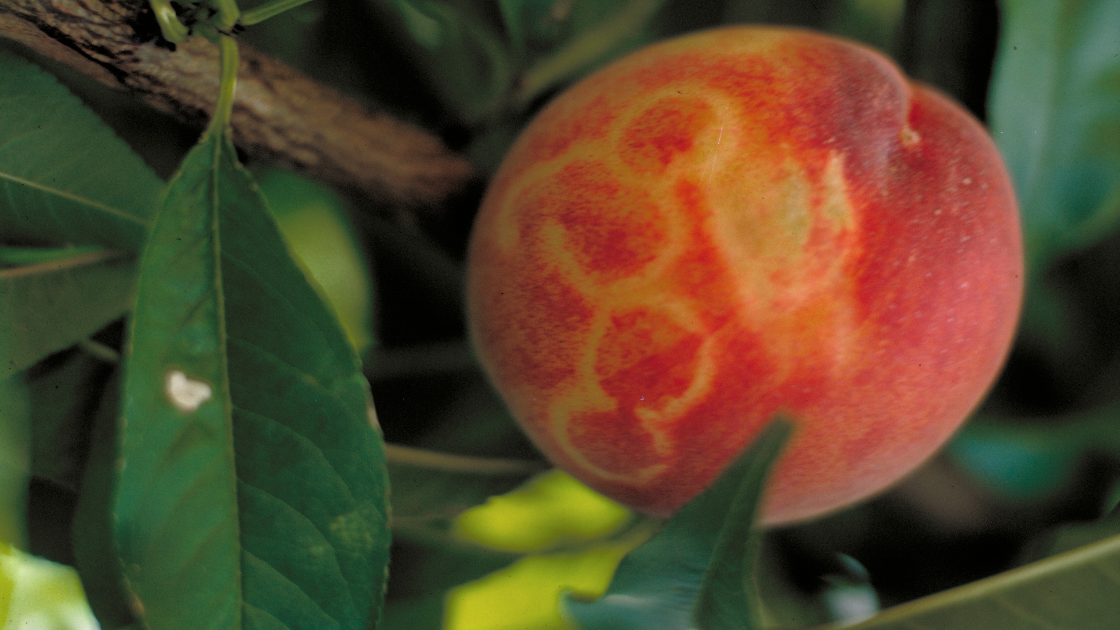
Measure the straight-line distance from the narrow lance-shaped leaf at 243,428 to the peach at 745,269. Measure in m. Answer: 0.065
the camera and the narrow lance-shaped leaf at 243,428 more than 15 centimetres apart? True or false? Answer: false
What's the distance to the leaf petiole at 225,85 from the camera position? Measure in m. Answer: 0.124
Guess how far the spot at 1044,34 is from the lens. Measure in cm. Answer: 17.6
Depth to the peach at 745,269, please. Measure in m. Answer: 0.124
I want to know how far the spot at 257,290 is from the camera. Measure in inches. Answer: 4.9
